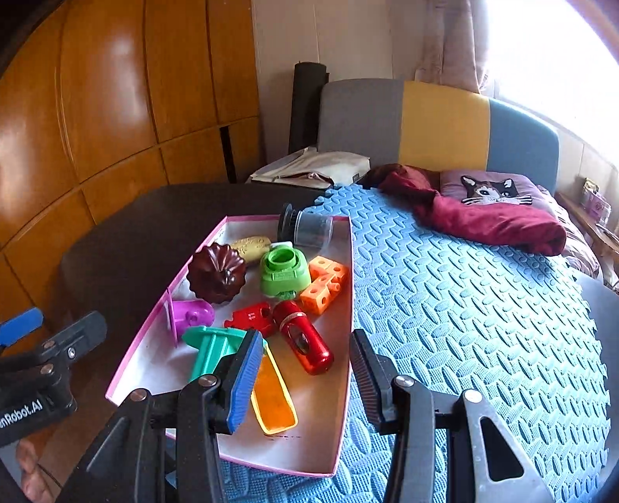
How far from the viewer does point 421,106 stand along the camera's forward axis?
77.3cm

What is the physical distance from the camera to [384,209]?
16.42 inches

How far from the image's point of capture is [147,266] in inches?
13.32

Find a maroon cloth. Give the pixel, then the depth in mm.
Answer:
(486, 221), 326 mm

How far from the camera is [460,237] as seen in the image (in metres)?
0.336

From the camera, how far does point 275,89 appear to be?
4.027 feet

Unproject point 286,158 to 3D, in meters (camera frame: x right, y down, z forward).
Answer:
(-0.088, -0.371, 0.905)

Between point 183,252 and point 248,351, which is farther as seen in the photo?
point 183,252

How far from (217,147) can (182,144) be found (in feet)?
0.746

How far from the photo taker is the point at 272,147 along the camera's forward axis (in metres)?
1.464

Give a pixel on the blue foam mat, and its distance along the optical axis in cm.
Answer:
(467,311), 21.8 cm

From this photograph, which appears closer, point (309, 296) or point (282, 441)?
point (282, 441)

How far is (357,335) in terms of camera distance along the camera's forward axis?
10.6 centimetres

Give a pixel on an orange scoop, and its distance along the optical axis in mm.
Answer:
[273, 400], 143 mm

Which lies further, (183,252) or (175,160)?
(175,160)

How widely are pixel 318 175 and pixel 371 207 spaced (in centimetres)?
25.2

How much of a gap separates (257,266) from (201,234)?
183mm

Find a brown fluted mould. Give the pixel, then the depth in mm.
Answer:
(219, 272), 222 mm

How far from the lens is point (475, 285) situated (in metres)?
0.249

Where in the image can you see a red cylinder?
(305, 342)

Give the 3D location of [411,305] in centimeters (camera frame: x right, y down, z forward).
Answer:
(10.8, 5.6, 23.2)

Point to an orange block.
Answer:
[324,283]

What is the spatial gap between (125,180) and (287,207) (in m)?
0.830
